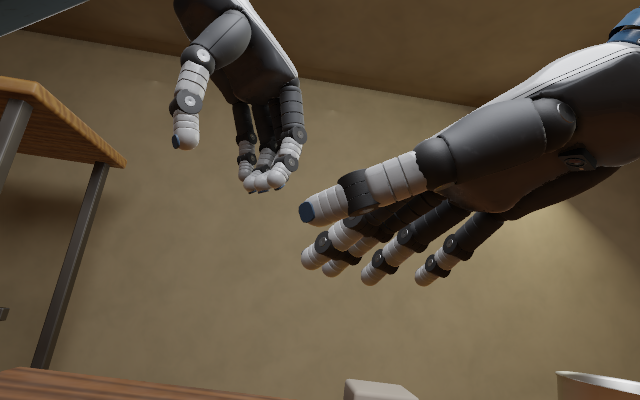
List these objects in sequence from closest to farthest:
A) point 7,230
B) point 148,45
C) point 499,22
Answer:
point 499,22
point 7,230
point 148,45

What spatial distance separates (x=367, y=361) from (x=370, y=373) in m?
0.073

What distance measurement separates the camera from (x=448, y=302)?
249.7cm

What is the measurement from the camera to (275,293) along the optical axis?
7.885 feet

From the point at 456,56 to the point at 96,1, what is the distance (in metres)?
2.337

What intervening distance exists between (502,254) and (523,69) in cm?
127.2

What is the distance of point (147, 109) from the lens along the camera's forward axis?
2.648 metres

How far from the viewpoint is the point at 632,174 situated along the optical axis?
289.6 centimetres

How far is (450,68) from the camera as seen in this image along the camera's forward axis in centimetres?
250.4

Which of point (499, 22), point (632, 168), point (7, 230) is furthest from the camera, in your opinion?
point (632, 168)

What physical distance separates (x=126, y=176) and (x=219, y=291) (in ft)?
3.354

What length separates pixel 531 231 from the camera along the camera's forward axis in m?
2.689

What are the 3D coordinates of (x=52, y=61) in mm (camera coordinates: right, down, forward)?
(-1957, -1013, 2673)

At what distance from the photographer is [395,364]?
2.361m

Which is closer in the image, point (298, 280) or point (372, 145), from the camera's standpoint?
point (298, 280)

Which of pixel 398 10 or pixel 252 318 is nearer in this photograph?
pixel 398 10

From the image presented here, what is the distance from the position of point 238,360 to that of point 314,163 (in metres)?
1.405

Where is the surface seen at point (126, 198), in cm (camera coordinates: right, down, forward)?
(-130.8, -1.0, 247.0)

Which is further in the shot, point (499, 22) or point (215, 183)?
point (215, 183)

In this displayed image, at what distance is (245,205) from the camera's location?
2.535 meters

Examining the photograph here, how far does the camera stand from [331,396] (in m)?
2.277

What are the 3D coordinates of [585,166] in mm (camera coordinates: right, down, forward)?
(167, -21, 230)

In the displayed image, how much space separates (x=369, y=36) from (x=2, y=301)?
2801mm
